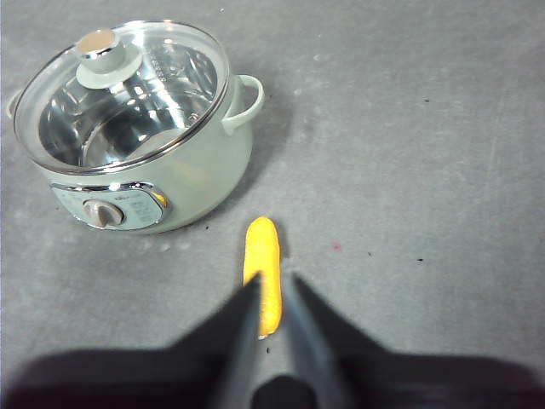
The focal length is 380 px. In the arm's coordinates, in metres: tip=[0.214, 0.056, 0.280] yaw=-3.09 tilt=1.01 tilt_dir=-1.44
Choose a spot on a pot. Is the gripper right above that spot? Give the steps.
Pot: at (205, 182)
Going straight down, the gripper lands at: (311, 407)
Error right in the image: about -0.101 m
Error up in the image: about 0.204 m
Image right, in the arm's axes = (cos(yaw), sin(yaw)) = (cos(-3.09), sin(-3.09)) = (-0.999, -0.052)
Image up, in the arm's axes = (-sin(yaw), cos(yaw)) = (0.052, -0.999)
Move = error right * image right + error up * image up = -0.101 * (-0.999, -0.052) + 0.204 * (0.052, -0.999) = (0.112, -0.199) m
Goal = tip + move = (0.214, 0.056) + (0.112, -0.199) = (0.326, -0.143) m
Distance to move = sqrt(0.112^2 + (-0.199)^2) = 0.228 m
Lined up (within 0.02 m)? 0.228 >= 0.02, so no
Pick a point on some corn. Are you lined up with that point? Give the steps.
Corn: at (261, 256)
Going straight down, the gripper lands at: (311, 407)
Error right in the image: about -0.043 m
Error up in the image: about 0.132 m
Image right, in the arm's axes = (cos(yaw), sin(yaw)) = (cos(-3.09), sin(-3.09)) = (-0.999, -0.052)
Image up, in the arm's axes = (-sin(yaw), cos(yaw)) = (0.052, -0.999)
Move = error right * image right + error up * image up = -0.043 * (-0.999, -0.052) + 0.132 * (0.052, -0.999) = (0.050, -0.130) m
Goal = tip + move = (0.214, 0.056) + (0.050, -0.130) = (0.264, -0.074) m
Distance to move = sqrt(0.050^2 + (-0.130)^2) = 0.139 m
Lined up (within 0.02 m)? 0.139 >= 0.02, so no
